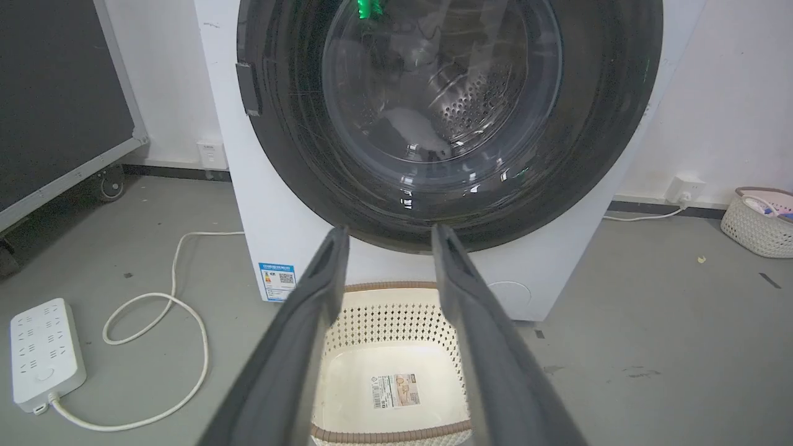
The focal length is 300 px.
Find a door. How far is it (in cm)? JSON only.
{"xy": [595, 123], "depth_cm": 35.7}
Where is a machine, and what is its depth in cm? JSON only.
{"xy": [272, 236], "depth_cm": 54.2}
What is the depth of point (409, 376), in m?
0.556
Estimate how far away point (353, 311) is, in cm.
55.6
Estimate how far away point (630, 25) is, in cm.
29.8
